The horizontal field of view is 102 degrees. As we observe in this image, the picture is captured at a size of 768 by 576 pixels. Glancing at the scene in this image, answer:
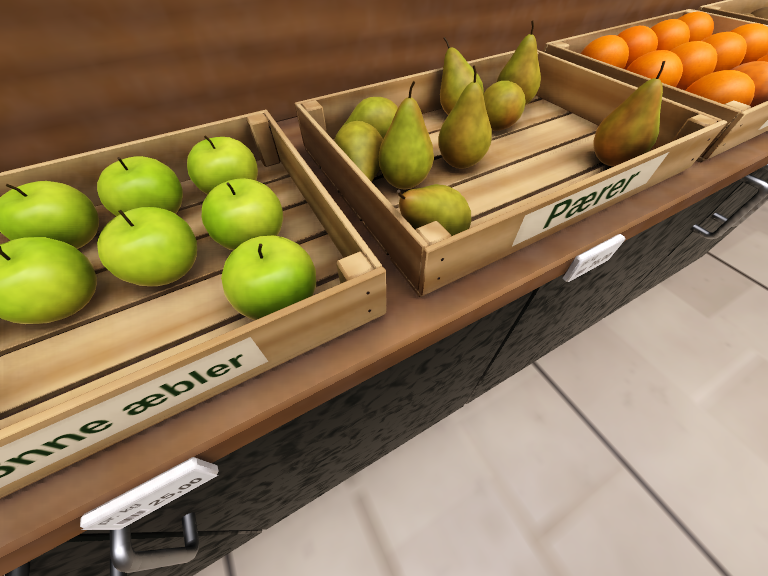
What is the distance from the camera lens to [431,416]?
2.337ft

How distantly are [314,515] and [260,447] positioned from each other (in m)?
0.604

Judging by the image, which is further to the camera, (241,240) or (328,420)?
(328,420)

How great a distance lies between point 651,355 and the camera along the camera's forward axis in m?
1.035

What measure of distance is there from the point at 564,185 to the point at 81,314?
510 millimetres

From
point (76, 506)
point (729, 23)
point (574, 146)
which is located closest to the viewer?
point (76, 506)

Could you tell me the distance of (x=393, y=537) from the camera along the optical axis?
760 millimetres

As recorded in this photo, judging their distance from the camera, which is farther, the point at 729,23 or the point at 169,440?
the point at 729,23

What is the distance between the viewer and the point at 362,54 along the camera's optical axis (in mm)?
486

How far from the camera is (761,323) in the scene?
3.612 ft

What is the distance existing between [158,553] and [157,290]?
0.248 meters

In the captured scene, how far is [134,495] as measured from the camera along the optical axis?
197mm

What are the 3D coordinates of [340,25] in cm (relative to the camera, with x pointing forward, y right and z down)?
(44.6, -6.2, -37.4)

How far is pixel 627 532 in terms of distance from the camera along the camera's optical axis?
0.759 m

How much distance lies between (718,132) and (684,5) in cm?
74.3

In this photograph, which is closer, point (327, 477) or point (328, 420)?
point (328, 420)

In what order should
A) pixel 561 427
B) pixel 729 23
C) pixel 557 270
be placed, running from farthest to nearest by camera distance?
pixel 561 427 > pixel 729 23 > pixel 557 270

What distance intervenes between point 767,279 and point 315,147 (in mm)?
1788

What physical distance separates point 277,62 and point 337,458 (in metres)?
0.629

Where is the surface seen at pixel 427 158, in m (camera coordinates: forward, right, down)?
(0.334, 0.046, -0.138)

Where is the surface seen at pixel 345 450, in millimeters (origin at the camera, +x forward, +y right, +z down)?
(537, -66, 279)

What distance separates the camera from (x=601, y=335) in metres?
1.082

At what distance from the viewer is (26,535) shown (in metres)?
0.185
